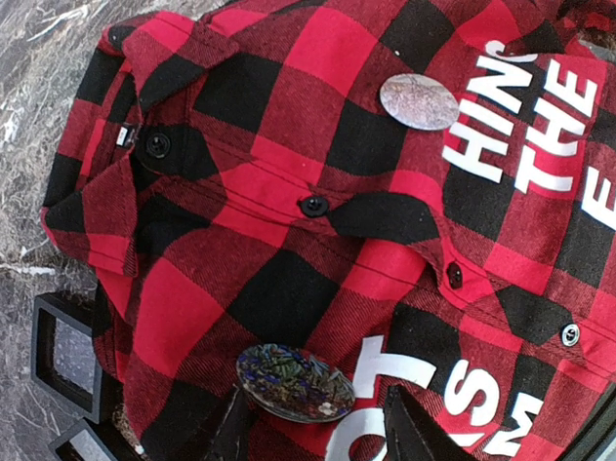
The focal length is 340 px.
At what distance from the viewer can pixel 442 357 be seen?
0.135 metres

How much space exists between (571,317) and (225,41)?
0.225 meters

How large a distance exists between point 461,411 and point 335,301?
0.083 meters

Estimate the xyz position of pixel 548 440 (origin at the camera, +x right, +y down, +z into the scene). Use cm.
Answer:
(13.6, 11.8, 12.9)

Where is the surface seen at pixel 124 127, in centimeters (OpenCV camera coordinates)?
(-11.4, -6.5, 18.1)

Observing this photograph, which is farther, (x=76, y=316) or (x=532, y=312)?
(x=76, y=316)

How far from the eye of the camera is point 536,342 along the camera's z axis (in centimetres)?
13.6

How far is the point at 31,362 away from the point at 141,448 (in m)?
0.100

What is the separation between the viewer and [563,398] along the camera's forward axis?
131 mm

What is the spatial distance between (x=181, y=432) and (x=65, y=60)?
0.278 meters

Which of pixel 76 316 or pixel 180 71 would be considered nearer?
pixel 180 71

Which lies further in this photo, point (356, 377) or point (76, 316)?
point (76, 316)

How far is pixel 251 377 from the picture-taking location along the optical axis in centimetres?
10.0

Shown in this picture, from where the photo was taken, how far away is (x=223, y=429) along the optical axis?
0.236ft

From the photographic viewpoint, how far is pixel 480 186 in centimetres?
15.8

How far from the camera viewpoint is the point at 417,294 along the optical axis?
0.146m

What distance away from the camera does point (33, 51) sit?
20.3 cm

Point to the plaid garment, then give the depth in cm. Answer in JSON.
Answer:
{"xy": [287, 220], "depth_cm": 15.3}
